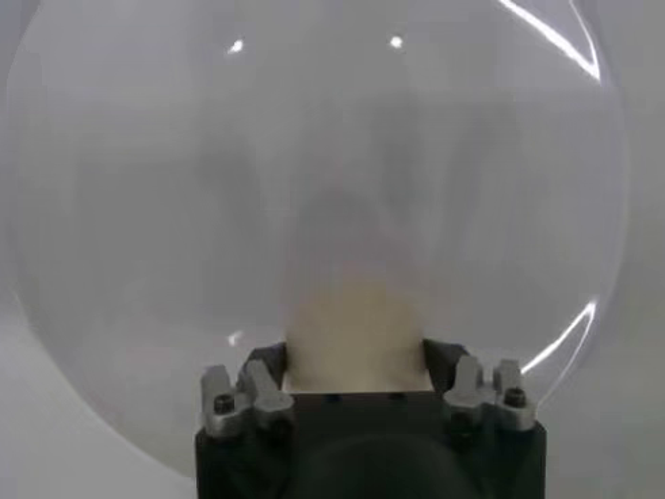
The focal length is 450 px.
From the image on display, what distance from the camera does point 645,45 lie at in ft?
0.846

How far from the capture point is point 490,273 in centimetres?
25.3

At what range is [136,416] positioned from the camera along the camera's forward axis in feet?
0.794

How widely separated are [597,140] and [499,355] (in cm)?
13.4

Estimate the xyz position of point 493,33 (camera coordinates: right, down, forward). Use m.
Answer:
(0.088, -0.117, 0.241)

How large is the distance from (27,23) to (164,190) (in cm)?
11.4

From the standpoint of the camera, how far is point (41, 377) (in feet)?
0.806

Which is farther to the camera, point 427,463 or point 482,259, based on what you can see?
point 482,259

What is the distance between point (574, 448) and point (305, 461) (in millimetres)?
209

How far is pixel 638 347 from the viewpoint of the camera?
0.262m

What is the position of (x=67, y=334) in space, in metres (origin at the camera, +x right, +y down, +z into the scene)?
(-0.138, 0.044, 0.234)

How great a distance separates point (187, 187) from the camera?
24.2 centimetres

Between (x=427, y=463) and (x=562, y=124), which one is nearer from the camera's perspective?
(x=427, y=463)

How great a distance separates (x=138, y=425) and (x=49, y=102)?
0.563ft

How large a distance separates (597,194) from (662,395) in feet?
0.431

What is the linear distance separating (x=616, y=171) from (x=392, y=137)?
133mm

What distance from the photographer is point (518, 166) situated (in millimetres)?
250

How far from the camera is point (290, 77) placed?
0.795 feet

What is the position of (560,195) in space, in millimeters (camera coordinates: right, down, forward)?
(130, -31, 251)

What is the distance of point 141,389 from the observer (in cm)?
24.2

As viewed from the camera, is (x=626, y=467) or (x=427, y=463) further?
(x=626, y=467)
